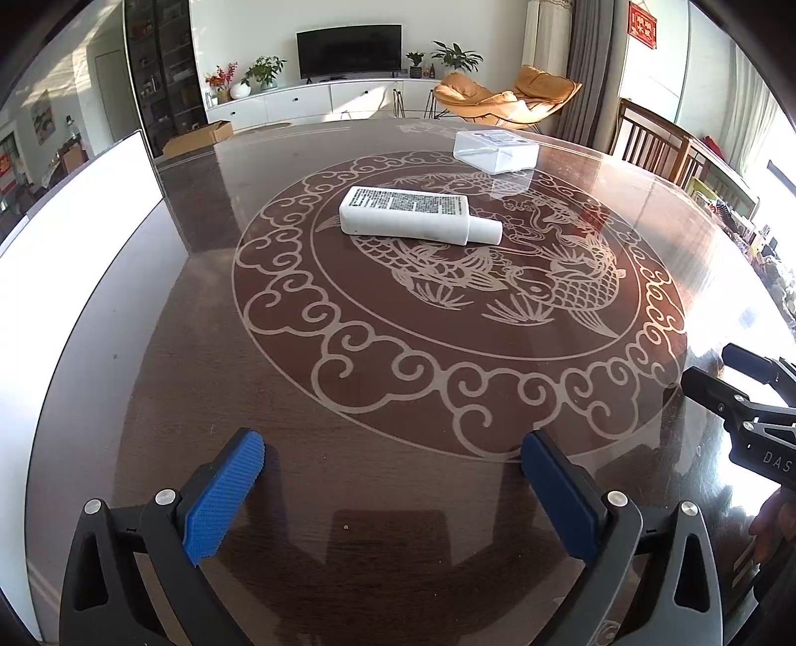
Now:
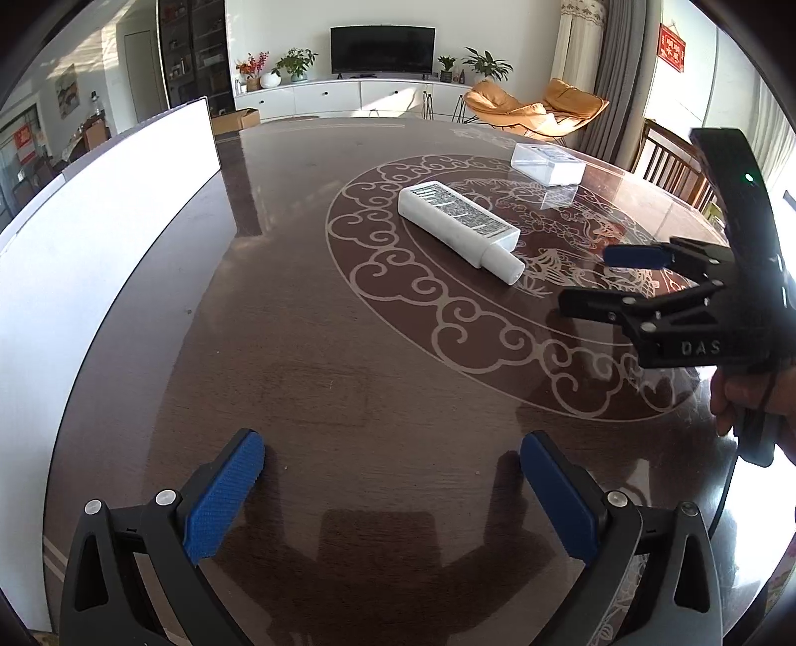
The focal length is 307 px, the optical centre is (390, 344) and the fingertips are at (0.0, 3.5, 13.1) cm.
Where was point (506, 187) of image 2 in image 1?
[442, 181]
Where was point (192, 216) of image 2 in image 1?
[133, 252]
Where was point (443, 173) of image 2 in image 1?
[372, 175]
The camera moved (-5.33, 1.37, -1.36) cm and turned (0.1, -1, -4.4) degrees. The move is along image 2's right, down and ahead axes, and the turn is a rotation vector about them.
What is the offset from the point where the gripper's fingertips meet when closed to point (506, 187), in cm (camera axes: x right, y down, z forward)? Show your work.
In image 1: (442, 181)
Lens distortion: too large to triangulate
Depth ≈ 26.4 cm
Right of the camera ≈ 11.7 cm
Down from the camera ≈ -16.0 cm
From the fingertips = (right, down, depth) - fingertips = (11.7, -16.0, 26.4) - (0.0, 3.5, 13.1) = (11.7, -19.5, 13.3) cm
If I closed now, would that point be between the fingertips? no
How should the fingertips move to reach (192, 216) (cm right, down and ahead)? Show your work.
In image 1: (133, 252)
Lens distortion: too large to triangulate
Depth ≈ 22.4 cm
Right of the camera ≈ -18.5 cm
Down from the camera ≈ -12.0 cm
From the fingertips = (right, down, depth) - fingertips = (-18.5, -12.0, 22.4) - (0.0, 3.5, 13.1) = (-18.5, -15.5, 9.3) cm
If I closed now, would that point be between the fingertips? no
